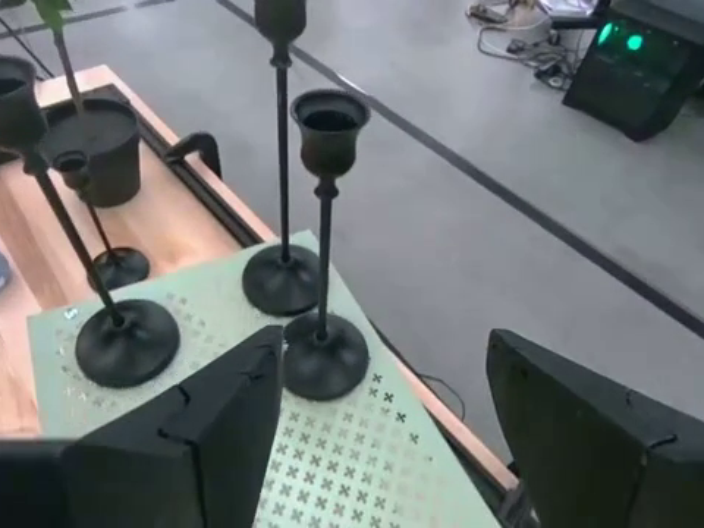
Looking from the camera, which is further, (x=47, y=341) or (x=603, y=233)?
(x=603, y=233)

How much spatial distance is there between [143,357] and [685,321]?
6.265 feet

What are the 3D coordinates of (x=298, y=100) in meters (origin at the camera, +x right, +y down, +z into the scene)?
(-0.022, -0.068, 0.197)

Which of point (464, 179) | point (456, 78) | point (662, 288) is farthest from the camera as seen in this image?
point (456, 78)

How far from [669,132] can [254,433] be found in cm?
308.9

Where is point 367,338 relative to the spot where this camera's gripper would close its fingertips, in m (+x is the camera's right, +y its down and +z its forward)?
(0.003, 0.037, 0.252)

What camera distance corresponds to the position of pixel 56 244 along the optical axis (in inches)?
22.77

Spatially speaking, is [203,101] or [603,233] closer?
[603,233]

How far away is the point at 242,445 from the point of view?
0.249ft

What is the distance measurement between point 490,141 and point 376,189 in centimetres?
72.0

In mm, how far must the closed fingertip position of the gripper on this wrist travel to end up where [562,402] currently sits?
42

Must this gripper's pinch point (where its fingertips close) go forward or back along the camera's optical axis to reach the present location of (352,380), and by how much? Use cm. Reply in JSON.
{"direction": "forward", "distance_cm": 22.0}

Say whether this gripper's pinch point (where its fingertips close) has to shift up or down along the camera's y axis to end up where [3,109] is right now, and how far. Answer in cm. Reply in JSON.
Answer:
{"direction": "up", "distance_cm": 7.8}

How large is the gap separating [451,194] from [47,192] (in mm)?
1942

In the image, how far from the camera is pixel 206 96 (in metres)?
2.343

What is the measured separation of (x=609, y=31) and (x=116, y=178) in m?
2.673

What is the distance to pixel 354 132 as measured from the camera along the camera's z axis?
19.1cm

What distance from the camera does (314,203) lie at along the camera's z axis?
6.244 ft

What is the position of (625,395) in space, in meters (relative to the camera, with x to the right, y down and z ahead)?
(0.042, 0.020, 0.073)

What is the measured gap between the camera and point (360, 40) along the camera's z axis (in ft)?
9.519

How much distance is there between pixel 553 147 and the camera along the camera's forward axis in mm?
2376

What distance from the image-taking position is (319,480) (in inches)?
11.64

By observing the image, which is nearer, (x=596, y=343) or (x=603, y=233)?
(x=596, y=343)

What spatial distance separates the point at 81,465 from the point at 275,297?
0.326m

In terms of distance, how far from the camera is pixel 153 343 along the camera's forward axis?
326 millimetres

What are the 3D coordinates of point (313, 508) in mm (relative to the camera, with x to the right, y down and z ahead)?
(-24, 147, 285)

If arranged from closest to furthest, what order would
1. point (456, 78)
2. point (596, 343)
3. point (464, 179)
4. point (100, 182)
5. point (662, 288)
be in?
point (100, 182)
point (596, 343)
point (662, 288)
point (464, 179)
point (456, 78)
